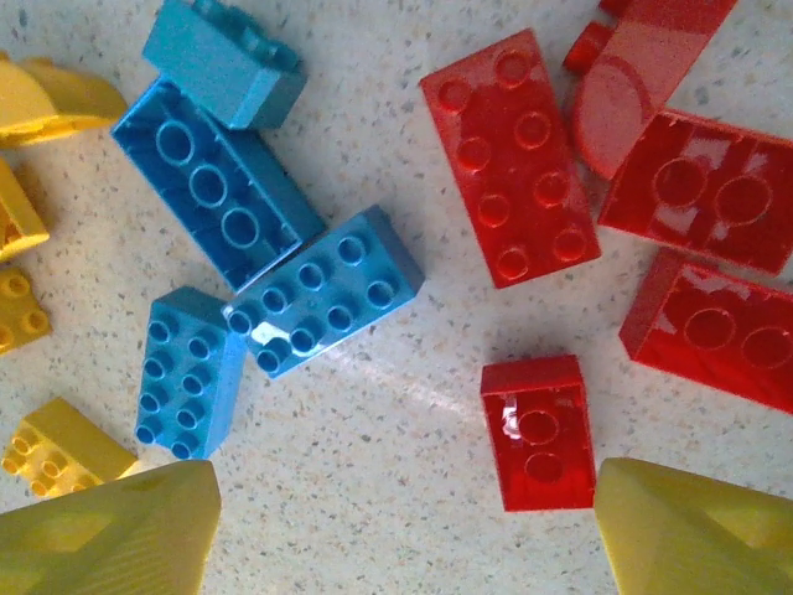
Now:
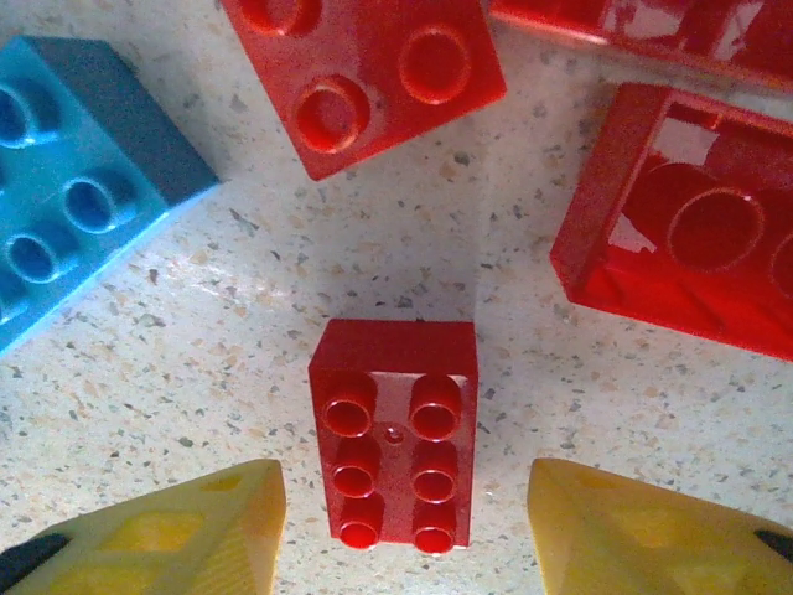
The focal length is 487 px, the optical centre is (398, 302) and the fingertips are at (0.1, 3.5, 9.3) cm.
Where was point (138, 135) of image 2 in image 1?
[400, 258]
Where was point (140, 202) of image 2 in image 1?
[400, 293]
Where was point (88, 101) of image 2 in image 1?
[384, 242]
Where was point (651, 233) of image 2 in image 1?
[676, 325]
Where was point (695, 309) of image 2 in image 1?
[703, 369]
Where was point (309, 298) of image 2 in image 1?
[467, 349]
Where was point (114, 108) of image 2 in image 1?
[390, 244]
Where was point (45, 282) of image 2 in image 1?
[343, 331]
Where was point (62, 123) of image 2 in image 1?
[371, 253]
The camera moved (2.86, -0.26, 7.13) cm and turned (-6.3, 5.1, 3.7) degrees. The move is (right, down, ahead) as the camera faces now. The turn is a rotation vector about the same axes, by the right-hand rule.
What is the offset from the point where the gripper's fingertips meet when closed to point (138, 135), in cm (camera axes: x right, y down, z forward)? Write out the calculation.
Same point in image 1: (400, 258)
Lens distortion: small
Without the rotation = (400, 258) rotated by (6.3, -5.1, -3.7) degrees = (352, 204)
Shift in x = 352 − 138 = 214 px
Pixels from centre = 352 − 398 = -46 px
Depth = (focal length × move right − pixels from centre × move ahead) / shift = (487 × 2.86 − (-46) × 7.13) / 214 = (1392.82 − (-327.98)) / 214 = 1720.8 / 214 = 8.0 cm
Right of the camera = (x − centre x) × depth / focal length = (138 − 398) × 8.0 / 487 = -4.3 cm
Down from the camera = (y − centre y) × depth / focal length = (135 − 302) × 8.0 / 487 = -2.7 cm
Offset = (right, down, depth) − fingertips = (-4.3, -2.7, 8.0) − (0.1, 3.5, 9.3) = (-4.4, -6.2, -1.3) cm
Between the fingers? no
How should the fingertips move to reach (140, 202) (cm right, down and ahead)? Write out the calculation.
Same point in image 1: (400, 293)
Lens distortion: small
Without the rotation = (400, 293) rotated by (6.3, -5.1, -3.7) degrees = (354, 240)
Shift in x = 354 − 140 = 214 px
Pixels from centre = 354 − 398 = -44 px
Depth = (focal length × move right − pixels from centre × move ahead) / shift = (487 × 2.86 − (-44) × 7.13) / 214 = (1392.82 − (-313.72)) / 214 = 1706.54 / 214 = 8.0 cm
Right of the camera = (x − centre x) × depth / focal length = (140 − 398) × 8.0 / 487 = -4.2 cm
Down from the camera = (y − centre y) × depth / focal length = (202 − 302) × 8.0 / 487 = -1.6 cm
Offset = (right, down, depth) − fingertips = (-4.2, -1.6, 8.0) − (0.1, 3.5, 9.3) = (-4.3, -5.1, -1.3) cm
Between the fingers? no
